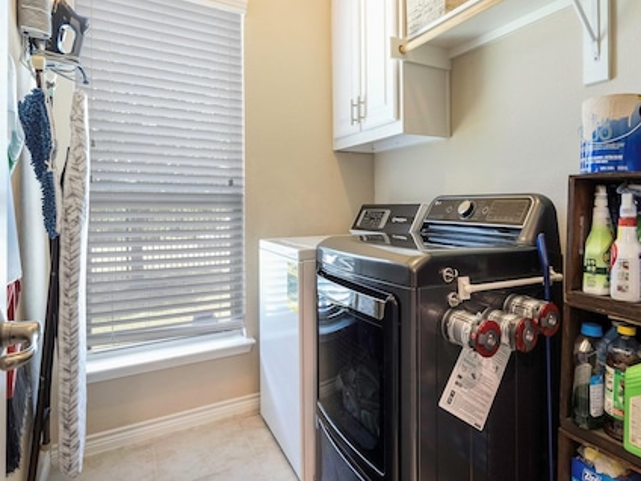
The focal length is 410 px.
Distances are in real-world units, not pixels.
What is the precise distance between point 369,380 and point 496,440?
413 mm

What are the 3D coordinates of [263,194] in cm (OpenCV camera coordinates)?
(-31, -27, 237)

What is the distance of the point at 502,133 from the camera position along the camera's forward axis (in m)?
1.62

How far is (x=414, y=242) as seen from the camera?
1.43 metres

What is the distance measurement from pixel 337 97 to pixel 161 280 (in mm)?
1399

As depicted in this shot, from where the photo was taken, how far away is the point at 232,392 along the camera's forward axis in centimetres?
238

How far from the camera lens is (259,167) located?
7.70 ft

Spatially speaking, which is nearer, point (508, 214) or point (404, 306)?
point (404, 306)

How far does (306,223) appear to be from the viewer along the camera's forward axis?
2484 mm

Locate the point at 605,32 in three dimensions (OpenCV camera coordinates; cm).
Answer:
(95, -69, 121)

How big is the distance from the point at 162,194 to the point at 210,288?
553 mm

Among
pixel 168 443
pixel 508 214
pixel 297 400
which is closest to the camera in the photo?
pixel 508 214

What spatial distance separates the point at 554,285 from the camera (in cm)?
127

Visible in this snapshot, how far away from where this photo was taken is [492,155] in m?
1.68

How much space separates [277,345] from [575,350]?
1.29 meters

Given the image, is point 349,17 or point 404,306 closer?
point 404,306

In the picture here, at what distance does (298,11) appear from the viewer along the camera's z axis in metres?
2.39

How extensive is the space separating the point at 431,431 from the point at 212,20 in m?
2.24

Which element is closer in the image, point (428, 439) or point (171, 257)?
point (428, 439)

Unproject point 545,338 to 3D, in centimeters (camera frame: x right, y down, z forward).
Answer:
(74, 32, 125)

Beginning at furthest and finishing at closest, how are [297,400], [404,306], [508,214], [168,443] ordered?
[168,443], [297,400], [508,214], [404,306]

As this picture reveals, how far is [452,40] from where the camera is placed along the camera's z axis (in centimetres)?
171

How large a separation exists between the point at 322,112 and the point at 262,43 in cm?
50
